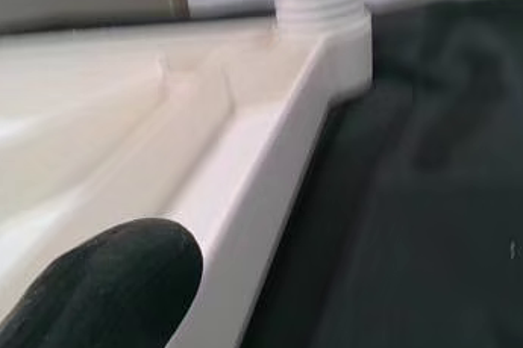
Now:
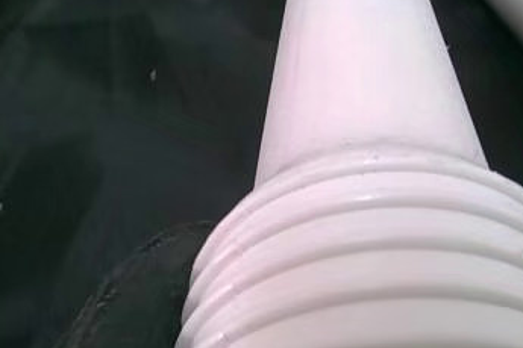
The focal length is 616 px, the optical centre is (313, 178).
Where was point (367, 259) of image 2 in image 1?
out of view
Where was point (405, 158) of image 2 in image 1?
out of view
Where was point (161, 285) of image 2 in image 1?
on the gripper
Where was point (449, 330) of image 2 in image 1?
out of view
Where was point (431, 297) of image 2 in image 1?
out of view
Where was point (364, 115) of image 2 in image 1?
out of view
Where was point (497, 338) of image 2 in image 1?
out of view
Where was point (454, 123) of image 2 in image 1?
out of view
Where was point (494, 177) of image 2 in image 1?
out of view
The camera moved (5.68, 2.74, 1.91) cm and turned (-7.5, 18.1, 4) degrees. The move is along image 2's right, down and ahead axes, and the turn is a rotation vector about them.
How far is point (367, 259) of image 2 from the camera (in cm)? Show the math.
Same point in image 1: out of view, so can't triangulate
Estimated depth ≈ 5.7 cm
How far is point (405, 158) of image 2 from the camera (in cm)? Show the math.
Same point in image 1: out of view, so can't triangulate
Estimated depth ≈ 6.7 cm
